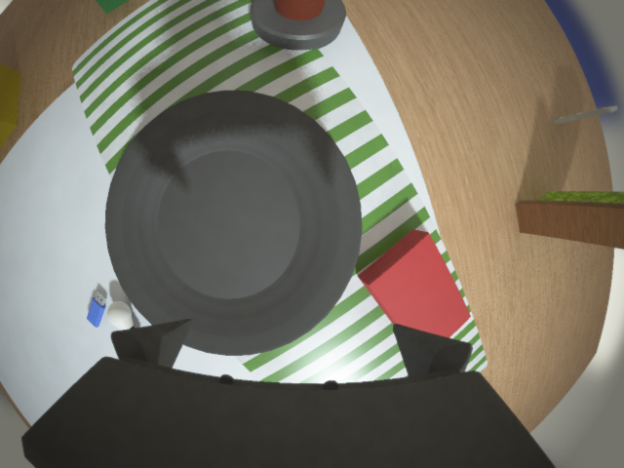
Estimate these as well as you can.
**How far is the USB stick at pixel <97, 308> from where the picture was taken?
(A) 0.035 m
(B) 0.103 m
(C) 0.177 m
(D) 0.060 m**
C

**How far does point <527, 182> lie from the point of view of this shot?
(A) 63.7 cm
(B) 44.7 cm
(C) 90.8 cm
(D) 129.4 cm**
D

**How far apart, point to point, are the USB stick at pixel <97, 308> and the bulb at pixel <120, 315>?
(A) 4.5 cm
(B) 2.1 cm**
A

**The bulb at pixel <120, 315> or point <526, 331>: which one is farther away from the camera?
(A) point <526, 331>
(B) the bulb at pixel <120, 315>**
A

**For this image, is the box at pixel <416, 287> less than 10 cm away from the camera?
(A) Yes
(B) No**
B

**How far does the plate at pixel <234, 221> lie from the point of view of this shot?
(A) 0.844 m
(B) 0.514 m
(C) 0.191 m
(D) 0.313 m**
C

